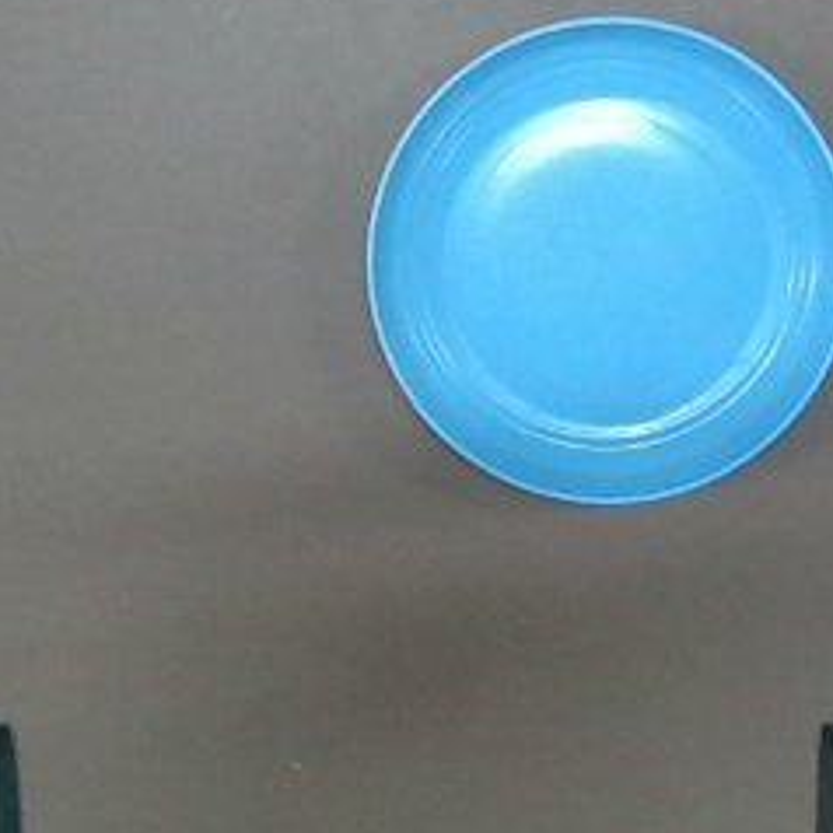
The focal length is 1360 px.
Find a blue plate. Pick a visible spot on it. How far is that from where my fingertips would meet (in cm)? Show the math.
Where the fingertips would meet: pixel (423, 755), depth ≈ 16.4 cm
Blue plate: pixel (610, 246), depth ≈ 56.4 cm
Forward = object depth - fingertip depth = 56.4 - 16.4 = 40.0 cm
Right of the fingertips ≈ 5.3 cm
Down from the fingertips ≈ -6.0 cm
Distance = √(forward² + right² + down²) = √(40.0² + 5.3² + (-6.0)²) = 40.8 cm
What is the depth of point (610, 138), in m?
0.561
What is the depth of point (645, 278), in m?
0.565
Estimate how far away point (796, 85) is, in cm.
57.1
